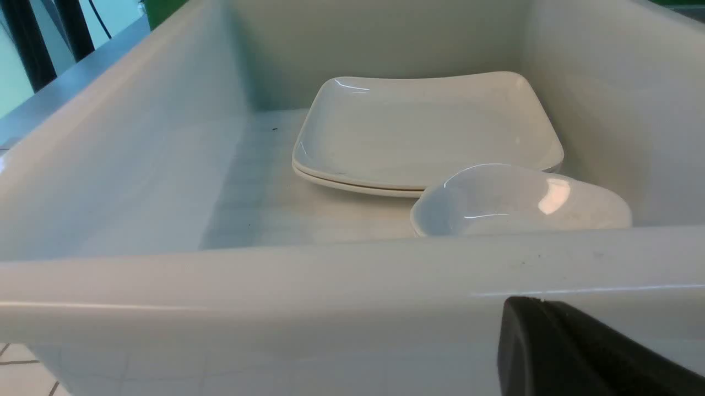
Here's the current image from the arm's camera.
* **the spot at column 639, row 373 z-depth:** 8.8 centimeters
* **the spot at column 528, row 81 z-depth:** 57.2 centimeters
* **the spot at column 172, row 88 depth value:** 37.5 centimeters
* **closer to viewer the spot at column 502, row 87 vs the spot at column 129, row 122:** The spot at column 129, row 122
